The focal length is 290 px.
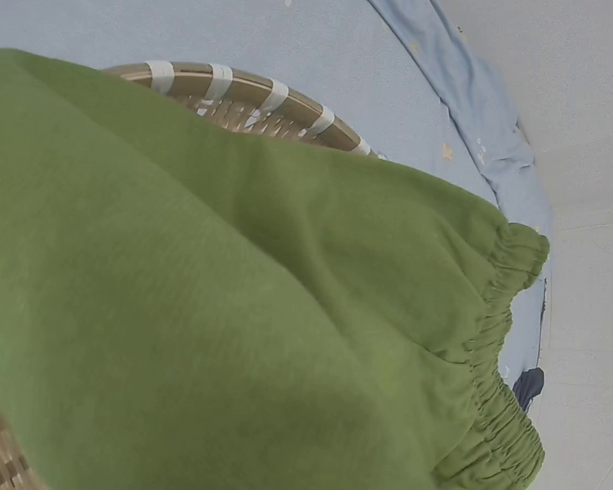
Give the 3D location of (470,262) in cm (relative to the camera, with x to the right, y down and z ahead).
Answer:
(7.6, 0.6, 12.6)

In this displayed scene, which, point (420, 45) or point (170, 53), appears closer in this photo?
point (170, 53)

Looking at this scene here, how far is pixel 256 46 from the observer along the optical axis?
213mm

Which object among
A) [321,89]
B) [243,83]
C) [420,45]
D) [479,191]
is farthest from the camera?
[479,191]

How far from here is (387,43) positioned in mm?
382

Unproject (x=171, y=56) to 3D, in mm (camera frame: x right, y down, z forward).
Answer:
(-85, -131, 162)

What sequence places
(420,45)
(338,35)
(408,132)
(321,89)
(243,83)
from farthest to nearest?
(420,45)
(408,132)
(338,35)
(321,89)
(243,83)

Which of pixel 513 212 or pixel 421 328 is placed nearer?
pixel 421 328

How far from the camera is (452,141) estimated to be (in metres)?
0.468

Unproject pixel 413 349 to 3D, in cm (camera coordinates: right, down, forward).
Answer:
(5.9, 5.4, 14.6)

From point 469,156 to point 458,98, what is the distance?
111 millimetres

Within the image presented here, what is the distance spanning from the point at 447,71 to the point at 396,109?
23.3cm

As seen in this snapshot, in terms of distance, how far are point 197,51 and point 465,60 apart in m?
0.517

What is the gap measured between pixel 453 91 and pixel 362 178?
0.480 m

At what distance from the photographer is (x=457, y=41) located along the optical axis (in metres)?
0.451

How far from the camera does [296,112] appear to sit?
0.132m

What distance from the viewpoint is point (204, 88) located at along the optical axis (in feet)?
0.343

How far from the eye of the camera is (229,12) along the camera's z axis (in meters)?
0.202

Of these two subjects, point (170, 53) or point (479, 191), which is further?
point (479, 191)

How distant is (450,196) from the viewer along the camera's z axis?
0.428 ft

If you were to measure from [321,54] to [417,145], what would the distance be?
6.65 inches

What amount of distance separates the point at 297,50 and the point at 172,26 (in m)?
0.118

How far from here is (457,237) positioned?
127 millimetres
